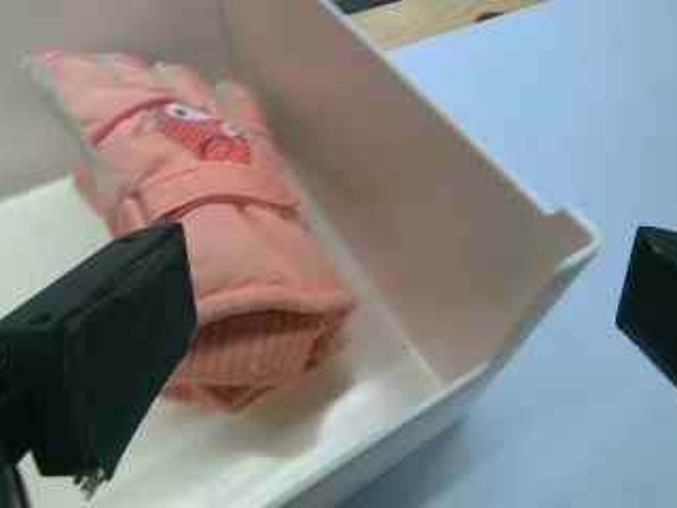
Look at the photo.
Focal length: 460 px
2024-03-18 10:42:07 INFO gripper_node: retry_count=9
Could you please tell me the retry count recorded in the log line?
The recorded retry count is 9.
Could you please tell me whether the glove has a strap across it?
Yes, it does.
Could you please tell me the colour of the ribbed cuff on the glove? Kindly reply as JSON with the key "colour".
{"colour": "orange"}
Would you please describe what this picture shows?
A padded, peach-orange glove lies in an open white container on a pale blue surface, with dark gripper fingers visible at the left and right edges.
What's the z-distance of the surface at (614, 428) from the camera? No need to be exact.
22 cm
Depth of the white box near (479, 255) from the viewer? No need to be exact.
15 cm
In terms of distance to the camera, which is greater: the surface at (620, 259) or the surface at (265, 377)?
The surface at (620, 259)
